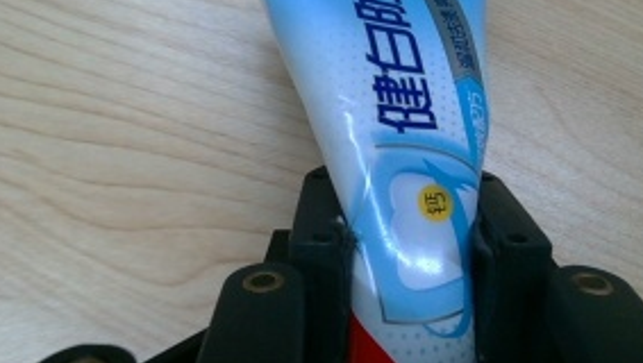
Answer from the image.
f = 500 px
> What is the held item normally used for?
Cleaning teeth
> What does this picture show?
A black gripper holds a blue and white toothpaste tube above a light wood-grain surface.
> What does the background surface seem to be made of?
It seems to be made of light wood or a wood-look material.
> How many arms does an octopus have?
Eight arms
> What distance separates the toothpaste tube near 401,130 from the camera (inches)? No need to be exact. Just the number.
3
